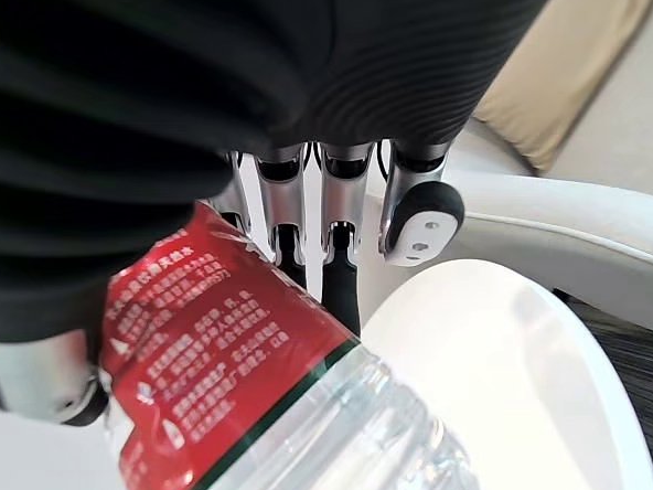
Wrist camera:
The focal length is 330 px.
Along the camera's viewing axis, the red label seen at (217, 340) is 70 mm out.
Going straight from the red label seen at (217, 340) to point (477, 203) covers 413 mm.
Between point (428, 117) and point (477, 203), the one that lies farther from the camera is point (477, 203).
